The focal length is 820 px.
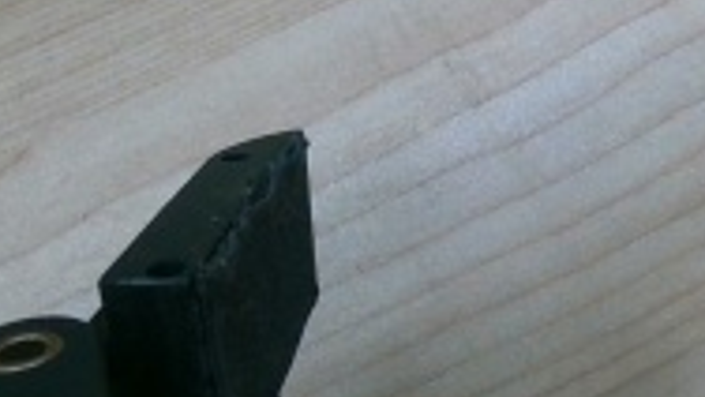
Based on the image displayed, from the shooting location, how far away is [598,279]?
13.1 centimetres

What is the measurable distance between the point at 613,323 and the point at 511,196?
1.09 inches

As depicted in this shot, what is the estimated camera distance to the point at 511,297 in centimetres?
13.1

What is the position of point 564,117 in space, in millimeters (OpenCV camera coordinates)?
(38, -14, 142)

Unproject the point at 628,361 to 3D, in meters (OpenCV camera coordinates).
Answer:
(0.044, 0.026, 0.125)

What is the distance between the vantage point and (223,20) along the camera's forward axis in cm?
15.8

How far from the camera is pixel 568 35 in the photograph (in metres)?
0.149

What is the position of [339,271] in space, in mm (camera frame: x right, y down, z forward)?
(-2, 12, 136)

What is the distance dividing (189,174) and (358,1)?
0.147 ft

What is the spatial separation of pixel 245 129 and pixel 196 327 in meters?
0.077

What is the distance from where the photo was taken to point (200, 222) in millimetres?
84

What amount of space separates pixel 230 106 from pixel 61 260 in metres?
0.038

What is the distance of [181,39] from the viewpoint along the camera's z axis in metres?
0.157

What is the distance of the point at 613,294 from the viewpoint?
13.0 cm

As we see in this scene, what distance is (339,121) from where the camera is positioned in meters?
0.147

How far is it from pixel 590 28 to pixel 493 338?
0.204 feet

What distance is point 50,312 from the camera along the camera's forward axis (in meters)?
0.139

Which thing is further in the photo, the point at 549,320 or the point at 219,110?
the point at 219,110

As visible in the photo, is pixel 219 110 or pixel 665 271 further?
pixel 219 110

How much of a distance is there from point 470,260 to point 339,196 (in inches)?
0.99
